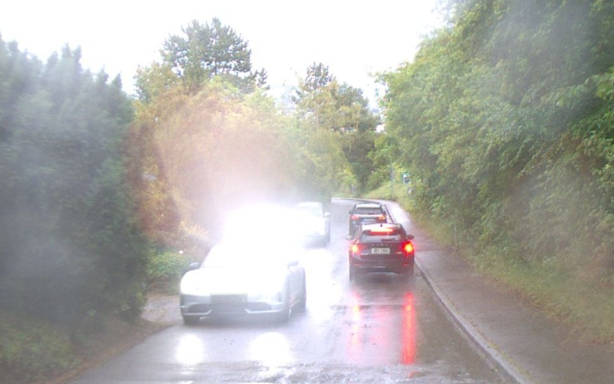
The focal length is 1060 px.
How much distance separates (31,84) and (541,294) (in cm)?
1135

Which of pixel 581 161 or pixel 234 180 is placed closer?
pixel 581 161

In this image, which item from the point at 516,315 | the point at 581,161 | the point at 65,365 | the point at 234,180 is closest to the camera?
the point at 65,365

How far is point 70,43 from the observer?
15.2 metres

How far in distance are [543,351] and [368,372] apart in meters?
2.30

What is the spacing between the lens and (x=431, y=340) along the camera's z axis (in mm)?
15811

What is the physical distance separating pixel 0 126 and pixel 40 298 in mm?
2766

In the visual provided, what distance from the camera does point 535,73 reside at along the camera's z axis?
1936cm

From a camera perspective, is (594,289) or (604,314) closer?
(604,314)

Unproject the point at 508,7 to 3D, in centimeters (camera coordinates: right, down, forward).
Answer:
(354, -308, 1850)

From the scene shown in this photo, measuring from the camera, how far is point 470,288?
2391cm

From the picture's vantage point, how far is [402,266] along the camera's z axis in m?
27.1

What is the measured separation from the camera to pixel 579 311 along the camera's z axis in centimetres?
1621

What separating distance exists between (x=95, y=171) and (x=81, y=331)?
78.2 inches

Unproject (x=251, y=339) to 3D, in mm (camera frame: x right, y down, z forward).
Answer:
(-868, 2178, 16446)

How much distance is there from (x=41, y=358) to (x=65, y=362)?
1.49 feet

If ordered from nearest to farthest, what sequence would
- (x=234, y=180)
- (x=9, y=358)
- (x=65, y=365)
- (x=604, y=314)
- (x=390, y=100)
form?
(x=9, y=358) < (x=65, y=365) < (x=604, y=314) < (x=390, y=100) < (x=234, y=180)

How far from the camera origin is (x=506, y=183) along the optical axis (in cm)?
2574

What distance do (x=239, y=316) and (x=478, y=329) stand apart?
4.53m

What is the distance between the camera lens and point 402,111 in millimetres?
30668

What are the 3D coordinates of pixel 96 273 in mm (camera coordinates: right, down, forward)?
(-2556, 948, 13065)

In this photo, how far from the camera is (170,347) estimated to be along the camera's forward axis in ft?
50.3
